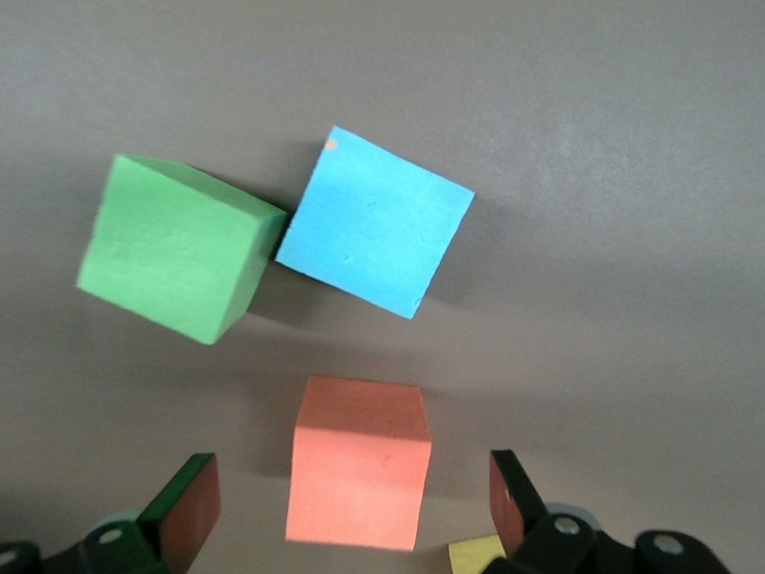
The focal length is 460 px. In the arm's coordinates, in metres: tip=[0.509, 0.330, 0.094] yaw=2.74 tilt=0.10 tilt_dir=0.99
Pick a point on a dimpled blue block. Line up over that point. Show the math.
Dimpled blue block: pixel (375, 221)
Where the gripper would land: (367, 358)
Gap right in the image ≈ 0.008 m
Gap up in the image ≈ 0.079 m
Image right, in the arm's axes = (cos(yaw), sin(yaw)) = (cos(2.74), sin(2.74)) = (-0.920, 0.391)
Image up, in the arm's axes = (-sin(yaw), cos(yaw)) = (-0.391, -0.920)
Move = gap right × image right + gap up × image up = 0.008 × (-0.920, 0.391) + 0.079 × (-0.391, -0.920) = (-0.038, -0.070) m
Target = tip + move = (0.509, 0.330) + (-0.038, -0.070) = (0.471, 0.260) m
Length of the move = √((-0.038)² + (-0.070)²) = 0.080 m
Already lined up (within 0.02 m)? 0.080 ≥ 0.02, so no
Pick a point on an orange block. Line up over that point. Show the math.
Orange block: pixel (362, 437)
Where the gripper would land: (367, 358)
Gap right in the image ≈ 0.000 m
Gap up in the image ≈ -0.015 m
Image right, in the arm's axes = (cos(yaw), sin(yaw)) = (cos(2.74), sin(2.74)) = (-0.920, 0.391)
Image up, in the arm's axes = (-sin(yaw), cos(yaw)) = (-0.391, -0.920)
Move = gap right × image right + gap up × image up = 0.000 × (-0.920, 0.391) + (-0.015) × (-0.391, -0.920) = (0.006, 0.014) m
Target = tip + move = (0.509, 0.330) + (0.006, 0.014) = (0.515, 0.344) m
Length of the move = √(0.006² + 0.014²) = 0.015 m
Already lined up (within 0.02 m)? 0.015 < 0.02, so yes
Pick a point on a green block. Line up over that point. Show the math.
Green block: pixel (182, 248)
Where the gripper would land: (367, 358)
Gap right in the image ≈ -0.071 m
Gap up in the image ≈ 0.071 m
Image right, in the arm's axes = (cos(yaw), sin(yaw)) = (cos(2.74), sin(2.74)) = (-0.920, 0.391)
Image up, in the arm's axes = (-sin(yaw), cos(yaw)) = (-0.391, -0.920)
Move = gap right × image right + gap up × image up = -0.071 × (-0.920, 0.391) + 0.071 × (-0.391, -0.920) = (0.038, -0.093) m
Target = tip + move = (0.509, 0.330) + (0.038, -0.093) = (0.547, 0.237) m
Length of the move = √(0.038² + (-0.093)²) = 0.100 m
Already lined up (within 0.02 m)? 0.100 ≥ 0.02, so no
